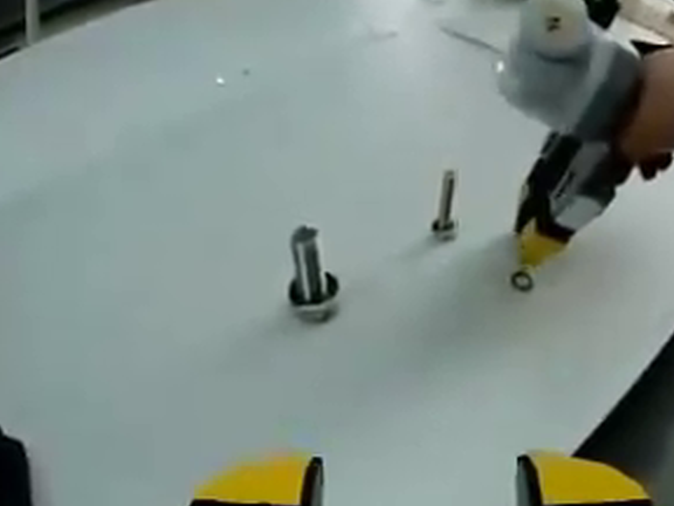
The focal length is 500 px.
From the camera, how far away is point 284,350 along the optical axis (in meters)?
0.327

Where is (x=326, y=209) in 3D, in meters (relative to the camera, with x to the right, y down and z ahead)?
(-0.009, -0.037, 0.427)

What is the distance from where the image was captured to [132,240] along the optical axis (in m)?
0.414

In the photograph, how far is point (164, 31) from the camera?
2.692 feet

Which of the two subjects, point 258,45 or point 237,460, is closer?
point 237,460

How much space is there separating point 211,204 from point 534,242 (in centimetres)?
28.0

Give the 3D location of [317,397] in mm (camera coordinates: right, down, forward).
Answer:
(-14, 89, 300)

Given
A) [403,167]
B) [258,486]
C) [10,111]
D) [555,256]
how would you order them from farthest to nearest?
1. [10,111]
2. [403,167]
3. [555,256]
4. [258,486]

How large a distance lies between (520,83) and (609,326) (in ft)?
0.622

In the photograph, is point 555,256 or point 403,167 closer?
point 555,256

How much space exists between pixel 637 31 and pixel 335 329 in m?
0.912

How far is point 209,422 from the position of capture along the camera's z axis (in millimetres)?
290

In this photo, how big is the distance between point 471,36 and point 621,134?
0.545 metres

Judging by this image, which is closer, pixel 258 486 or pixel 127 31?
pixel 258 486

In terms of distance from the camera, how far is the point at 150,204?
0.448m

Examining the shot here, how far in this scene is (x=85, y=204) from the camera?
456 mm

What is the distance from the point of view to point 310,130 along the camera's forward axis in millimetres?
522

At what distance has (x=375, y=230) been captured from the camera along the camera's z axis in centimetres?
40.4

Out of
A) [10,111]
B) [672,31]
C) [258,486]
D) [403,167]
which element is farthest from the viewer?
[672,31]

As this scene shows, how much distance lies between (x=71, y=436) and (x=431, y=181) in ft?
1.204

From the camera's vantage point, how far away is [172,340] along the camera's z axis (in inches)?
13.23

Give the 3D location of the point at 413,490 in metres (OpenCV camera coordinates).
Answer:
(0.039, 0.133, 0.252)

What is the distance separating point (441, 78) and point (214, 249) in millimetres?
383
